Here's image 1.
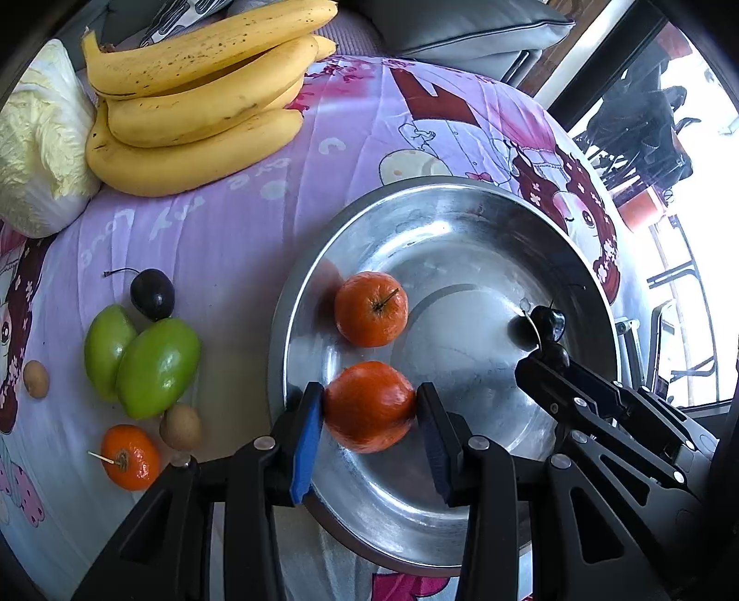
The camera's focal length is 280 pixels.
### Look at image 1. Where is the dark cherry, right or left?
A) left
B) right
A

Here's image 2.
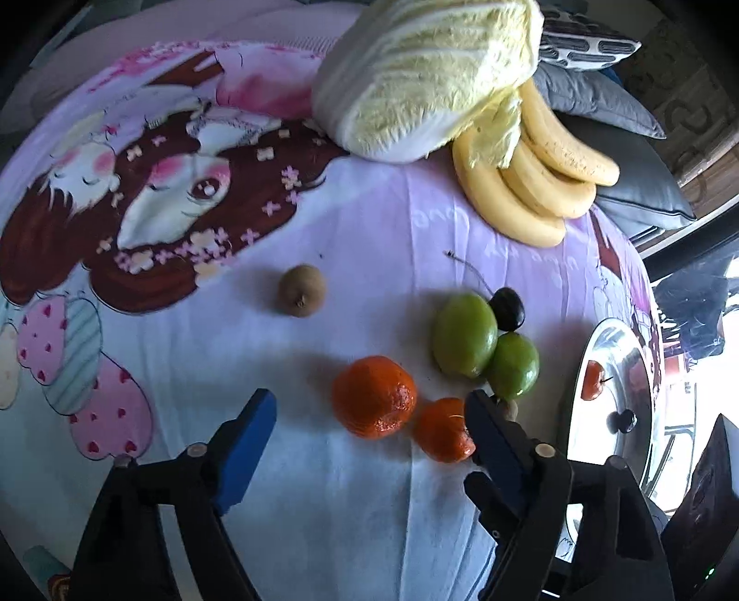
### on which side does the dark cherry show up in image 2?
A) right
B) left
A

